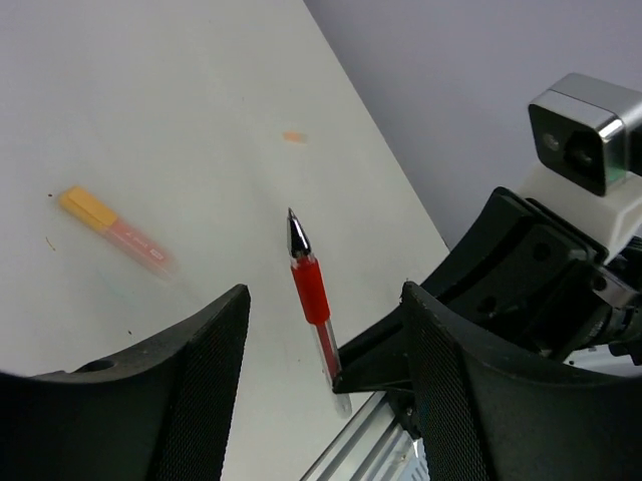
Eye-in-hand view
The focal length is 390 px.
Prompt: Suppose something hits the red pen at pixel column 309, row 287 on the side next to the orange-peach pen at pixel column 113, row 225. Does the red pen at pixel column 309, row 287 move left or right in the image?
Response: Right

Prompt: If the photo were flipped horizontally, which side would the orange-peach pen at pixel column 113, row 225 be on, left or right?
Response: Right

